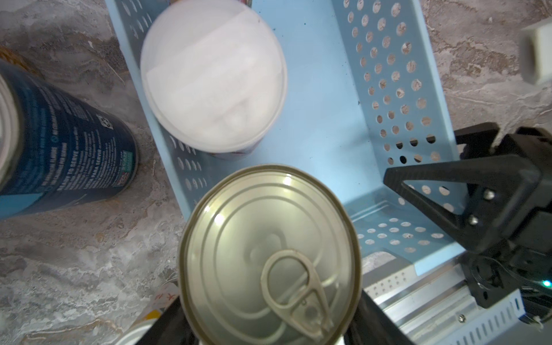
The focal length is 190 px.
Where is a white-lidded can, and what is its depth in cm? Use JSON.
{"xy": [213, 67], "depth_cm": 8.6}
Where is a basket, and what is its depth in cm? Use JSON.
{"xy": [363, 120], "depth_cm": 23.2}
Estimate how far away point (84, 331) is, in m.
0.187
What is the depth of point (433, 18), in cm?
24.7
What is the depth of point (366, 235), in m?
0.205
